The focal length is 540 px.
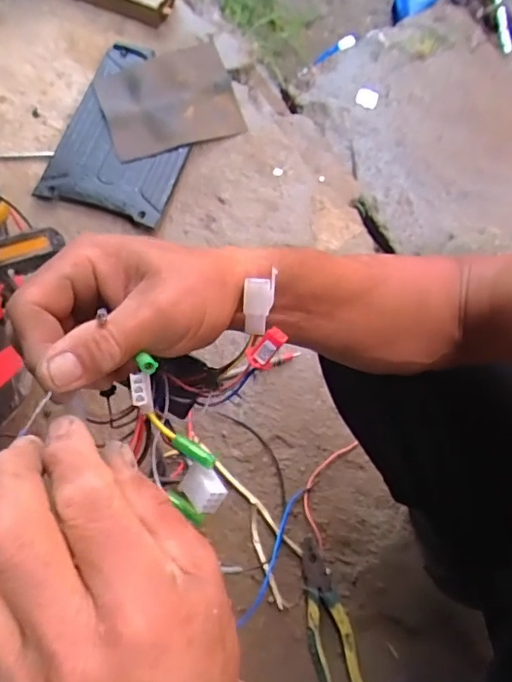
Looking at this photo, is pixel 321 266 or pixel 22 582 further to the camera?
pixel 321 266

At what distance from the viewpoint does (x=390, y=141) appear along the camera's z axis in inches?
47.00

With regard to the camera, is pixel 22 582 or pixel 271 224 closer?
pixel 22 582

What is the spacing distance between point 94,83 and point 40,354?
2.990 ft

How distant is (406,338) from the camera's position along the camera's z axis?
0.407 metres

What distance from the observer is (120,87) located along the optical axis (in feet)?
3.076

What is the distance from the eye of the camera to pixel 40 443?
22.1cm

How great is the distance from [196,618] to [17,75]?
111.4 cm

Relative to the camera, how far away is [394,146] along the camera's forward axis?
119.1cm

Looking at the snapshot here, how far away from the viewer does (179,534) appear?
0.748ft

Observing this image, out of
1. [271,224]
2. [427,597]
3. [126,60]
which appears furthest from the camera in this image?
[126,60]

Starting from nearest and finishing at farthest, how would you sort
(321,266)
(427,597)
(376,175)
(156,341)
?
(156,341) → (321,266) → (427,597) → (376,175)

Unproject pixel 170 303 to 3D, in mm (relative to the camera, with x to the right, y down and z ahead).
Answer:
(-40, -18, 252)

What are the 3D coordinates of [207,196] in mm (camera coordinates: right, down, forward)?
(-84, -254, 932)

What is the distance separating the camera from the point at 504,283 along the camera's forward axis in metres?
0.385

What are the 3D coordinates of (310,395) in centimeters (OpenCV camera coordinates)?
(8.2, 8.3, 82.5)

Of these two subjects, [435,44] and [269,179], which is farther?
[435,44]

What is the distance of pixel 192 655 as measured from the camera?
194 millimetres

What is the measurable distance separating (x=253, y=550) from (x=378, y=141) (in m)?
0.899

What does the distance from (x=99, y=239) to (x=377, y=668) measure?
27.37 inches

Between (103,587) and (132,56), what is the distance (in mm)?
1074

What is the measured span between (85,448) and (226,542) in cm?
59.5

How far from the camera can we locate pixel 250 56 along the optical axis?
3.410 ft
